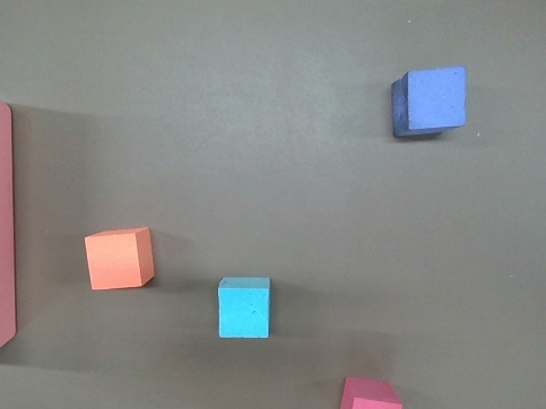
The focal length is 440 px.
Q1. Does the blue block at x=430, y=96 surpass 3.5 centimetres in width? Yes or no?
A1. yes

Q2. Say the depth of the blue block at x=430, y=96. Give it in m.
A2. 0.452 metres

